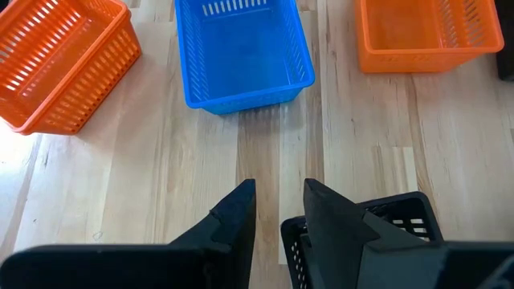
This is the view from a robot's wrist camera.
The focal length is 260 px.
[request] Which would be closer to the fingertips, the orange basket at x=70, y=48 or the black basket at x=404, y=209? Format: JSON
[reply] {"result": "black basket"}
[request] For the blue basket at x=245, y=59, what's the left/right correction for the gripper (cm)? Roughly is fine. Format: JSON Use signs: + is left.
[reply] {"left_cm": 3}
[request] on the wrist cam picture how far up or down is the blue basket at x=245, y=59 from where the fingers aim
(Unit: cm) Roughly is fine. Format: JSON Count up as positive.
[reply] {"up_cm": 5}
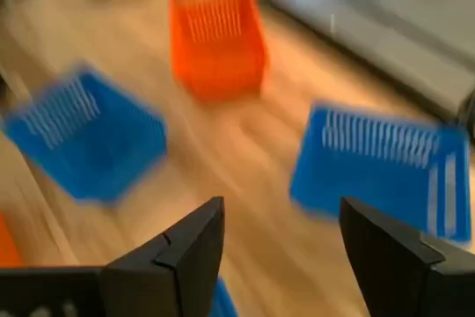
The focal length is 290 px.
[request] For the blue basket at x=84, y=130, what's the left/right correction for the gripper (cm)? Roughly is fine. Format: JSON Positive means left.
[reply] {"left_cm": 23}
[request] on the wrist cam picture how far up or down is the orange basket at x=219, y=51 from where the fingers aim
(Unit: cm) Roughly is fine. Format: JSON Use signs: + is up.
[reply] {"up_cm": 6}
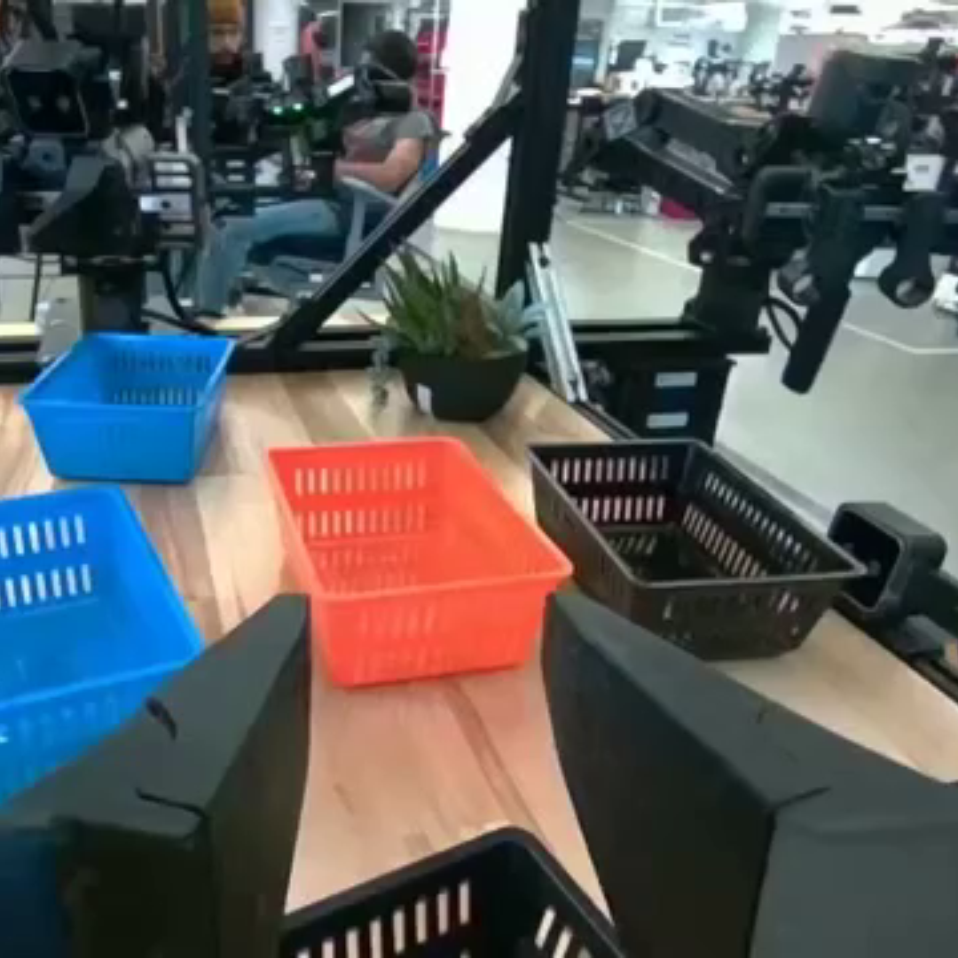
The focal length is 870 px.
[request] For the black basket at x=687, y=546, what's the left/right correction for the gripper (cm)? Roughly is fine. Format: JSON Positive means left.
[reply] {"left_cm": -18}
